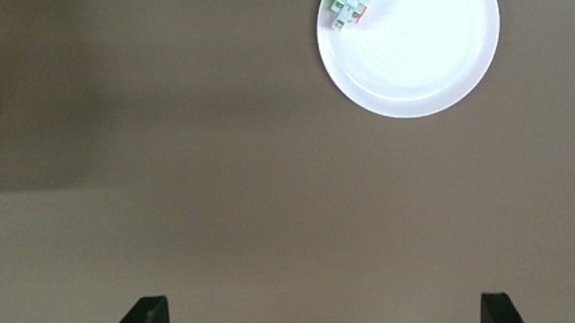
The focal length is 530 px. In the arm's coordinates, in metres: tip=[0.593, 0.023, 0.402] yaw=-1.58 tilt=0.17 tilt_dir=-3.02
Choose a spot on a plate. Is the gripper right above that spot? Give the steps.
Plate: at (432, 49)
Going straight down, the gripper lands at: (336, 61)
Error right in the image ≈ 0.100 m
Error up in the image ≈ 0.010 m
Image right, in the arm's axes = (cos(yaw), sin(yaw)) = (cos(-1.58), sin(-1.58)) = (-0.009, -1.000)
Image up, in the arm's axes = (-sin(yaw), cos(yaw)) = (1.000, -0.009)
Move = error right · image right + error up · image up = 0.100 · (-0.009, -1.000) + 0.010 · (1.000, -0.009) = (0.009, -0.100) m
Goal = tip + move = (0.593, 0.023) + (0.009, -0.100) = (0.602, -0.077) m
Distance to move = √(0.009² + (-0.100)²) = 0.100 m
Lined up (within 0.02 m)? 0.100 ≥ 0.02, so no
